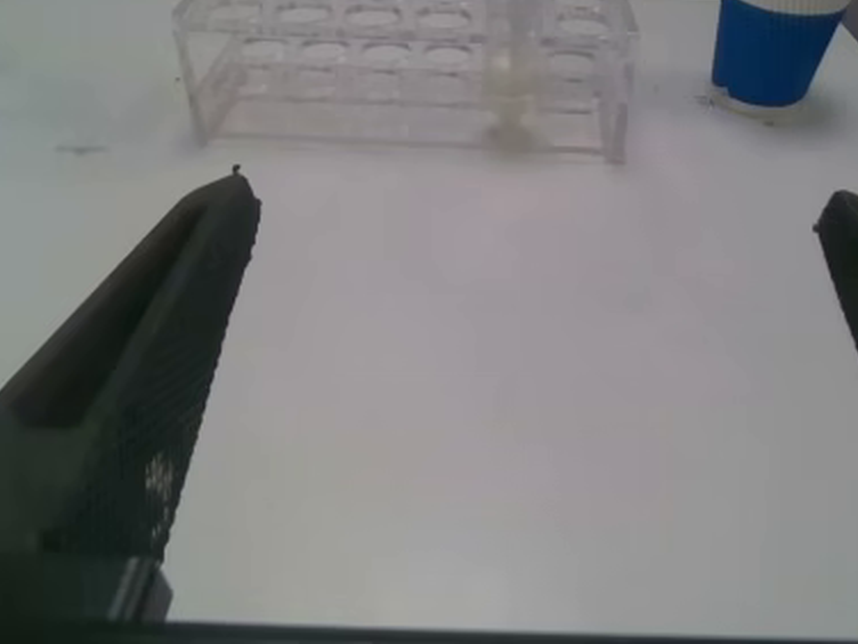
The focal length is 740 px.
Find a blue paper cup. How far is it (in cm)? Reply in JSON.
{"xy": [783, 5], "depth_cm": 40.8}
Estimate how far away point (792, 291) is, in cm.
33.8
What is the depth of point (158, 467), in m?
0.09
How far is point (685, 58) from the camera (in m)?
0.52
